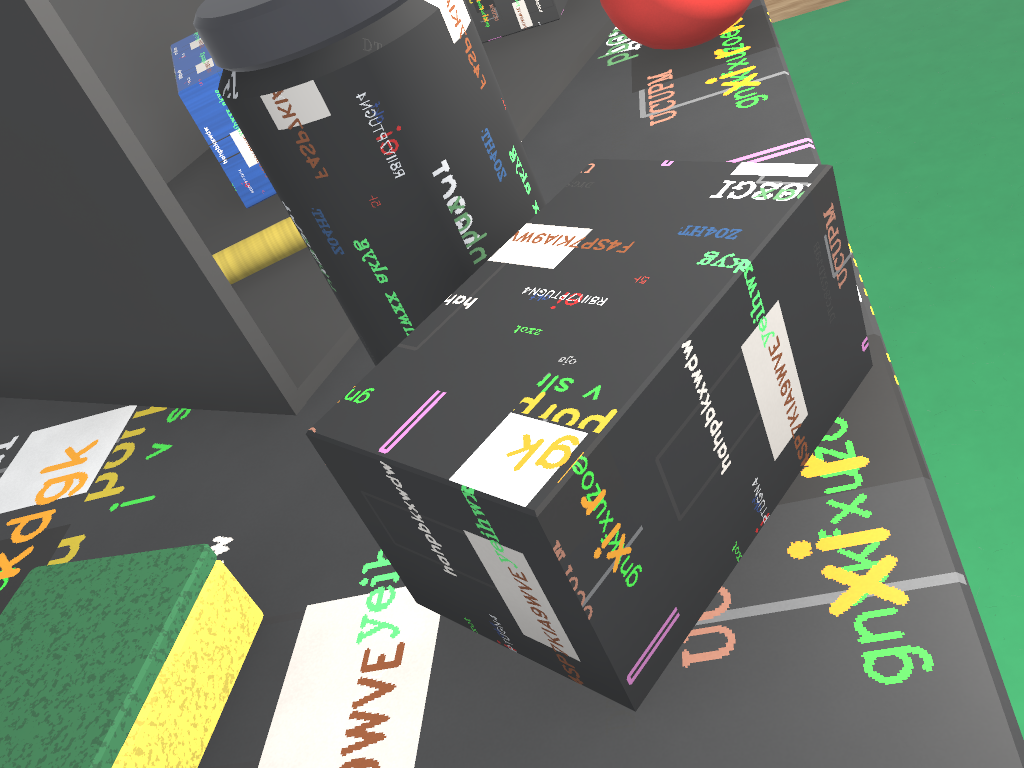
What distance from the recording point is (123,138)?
314 mm

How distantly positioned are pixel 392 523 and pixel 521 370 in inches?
2.04

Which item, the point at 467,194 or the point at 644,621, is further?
the point at 467,194

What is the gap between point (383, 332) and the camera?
304 millimetres

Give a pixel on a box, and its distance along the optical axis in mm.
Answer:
(609,410), 203 mm

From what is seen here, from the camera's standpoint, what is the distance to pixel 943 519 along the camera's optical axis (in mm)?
237

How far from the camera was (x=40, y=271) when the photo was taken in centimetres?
38.9

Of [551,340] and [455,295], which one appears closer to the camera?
[551,340]

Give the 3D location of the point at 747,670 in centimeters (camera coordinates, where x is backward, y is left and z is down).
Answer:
(-22.3, -5.3, 6.4)

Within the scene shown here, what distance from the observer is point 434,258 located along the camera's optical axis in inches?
11.14

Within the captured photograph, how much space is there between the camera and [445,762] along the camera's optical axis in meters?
0.234

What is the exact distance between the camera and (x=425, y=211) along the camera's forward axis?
27.5 cm

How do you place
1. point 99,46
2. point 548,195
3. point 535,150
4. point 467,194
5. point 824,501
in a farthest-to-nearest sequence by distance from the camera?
point 99,46
point 535,150
point 548,195
point 467,194
point 824,501

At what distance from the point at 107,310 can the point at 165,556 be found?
14.5 centimetres

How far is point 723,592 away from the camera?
242 millimetres

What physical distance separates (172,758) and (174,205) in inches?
6.87

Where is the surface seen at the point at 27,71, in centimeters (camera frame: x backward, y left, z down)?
(-30.8, 14.9, -9.6)

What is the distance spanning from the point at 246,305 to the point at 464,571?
10.15 inches
